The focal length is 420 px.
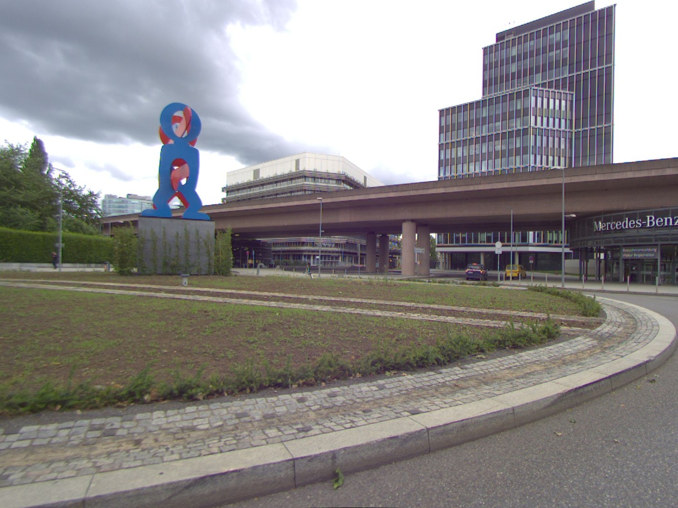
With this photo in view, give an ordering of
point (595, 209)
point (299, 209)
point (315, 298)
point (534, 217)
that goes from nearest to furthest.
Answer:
point (315, 298)
point (595, 209)
point (534, 217)
point (299, 209)

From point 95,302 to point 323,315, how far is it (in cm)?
442

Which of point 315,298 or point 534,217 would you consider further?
point 534,217

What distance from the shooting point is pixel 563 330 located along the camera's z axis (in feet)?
24.6

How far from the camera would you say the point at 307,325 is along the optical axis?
705 centimetres

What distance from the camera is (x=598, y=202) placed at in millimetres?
45162

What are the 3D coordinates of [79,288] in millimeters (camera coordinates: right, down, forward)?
(-6562, 841, 10871)

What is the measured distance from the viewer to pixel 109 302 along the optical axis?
8471mm

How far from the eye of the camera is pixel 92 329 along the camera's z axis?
623cm

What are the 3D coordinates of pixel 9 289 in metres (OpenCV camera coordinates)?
(-7.57, 0.79, 9.97)

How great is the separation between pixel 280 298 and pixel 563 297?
9.79m

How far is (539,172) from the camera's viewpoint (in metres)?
45.1

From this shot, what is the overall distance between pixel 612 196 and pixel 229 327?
49865 mm

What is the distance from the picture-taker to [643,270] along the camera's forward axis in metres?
47.3

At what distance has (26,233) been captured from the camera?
4806cm

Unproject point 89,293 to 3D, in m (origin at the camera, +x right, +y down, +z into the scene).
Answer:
(-5.66, 0.87, 9.76)

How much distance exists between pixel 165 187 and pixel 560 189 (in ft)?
145

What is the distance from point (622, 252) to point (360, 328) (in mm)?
47088

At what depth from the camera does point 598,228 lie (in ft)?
148

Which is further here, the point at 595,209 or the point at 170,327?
the point at 595,209

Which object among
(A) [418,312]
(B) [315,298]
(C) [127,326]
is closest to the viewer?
(C) [127,326]

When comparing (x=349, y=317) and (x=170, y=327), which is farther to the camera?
(x=349, y=317)

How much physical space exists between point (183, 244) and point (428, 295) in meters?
10.9
